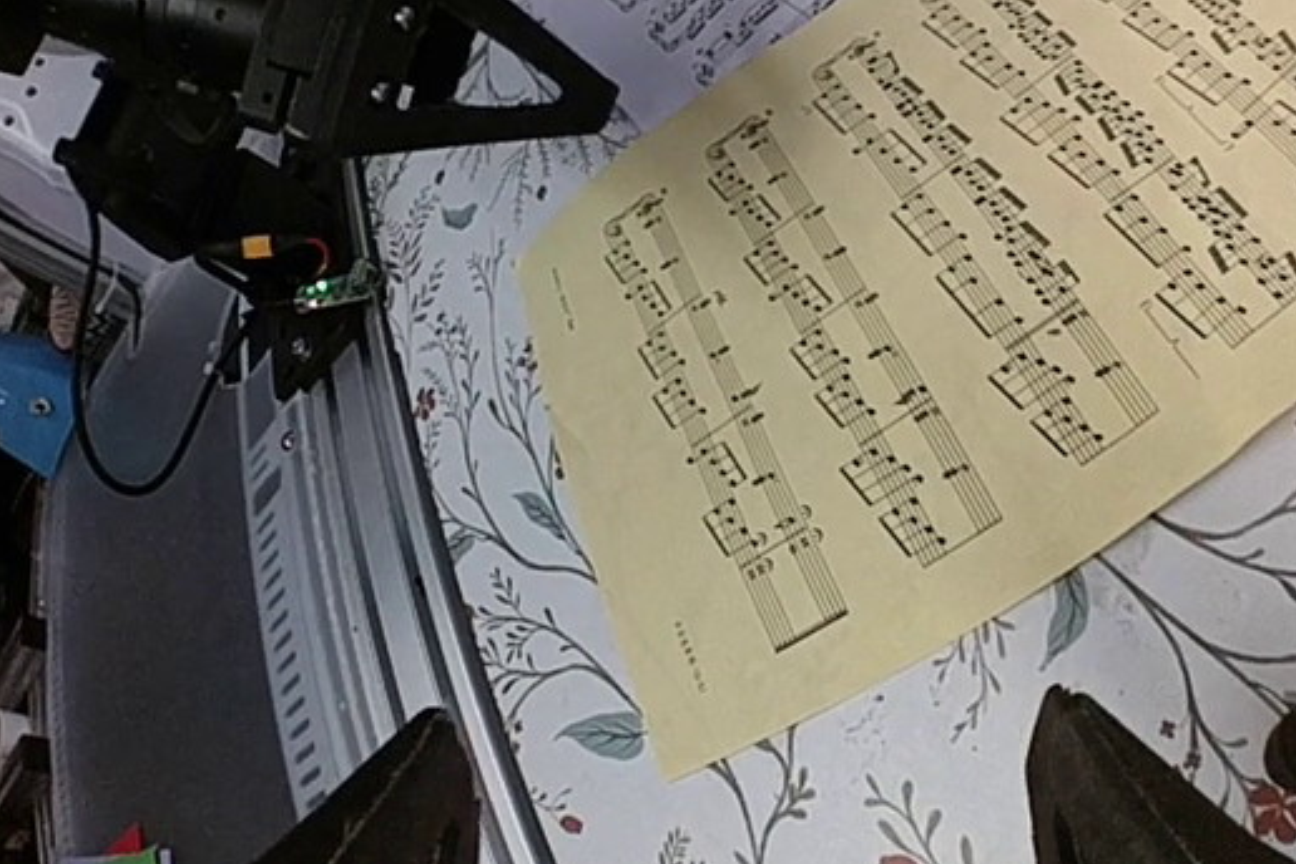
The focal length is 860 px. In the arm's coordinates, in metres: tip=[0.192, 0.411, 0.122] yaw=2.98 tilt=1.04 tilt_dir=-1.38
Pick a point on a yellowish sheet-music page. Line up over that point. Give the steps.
Yellowish sheet-music page: at (975, 270)
Where the gripper would land: (1002, 734)
Gap right in the picture ≈ 0.009 m (measured parallel to the ground, though from here the point appears left of the landing spot)
Gap up in the picture ≈ 0.123 m
Picture right, in the arm's axes = (cos(yaw), sin(yaw)) = (cos(2.98), sin(2.98)) = (-0.987, 0.161)
Picture up, in the arm's axes = (-sin(yaw), cos(yaw)) = (-0.161, -0.987)
Move = gap right × picture right + gap up × picture up = 0.009 × (-0.987, 0.161) + 0.123 × (-0.161, -0.987) = (-0.029, -0.120) m
Target = tip + move = (0.192, 0.411) + (-0.029, -0.120) = (0.163, 0.291) m
Distance to move = √((-0.029)² + (-0.120)²) = 0.123 m
Lined up before moving (within 0.02 m)? 0.123 ≥ 0.02, so no
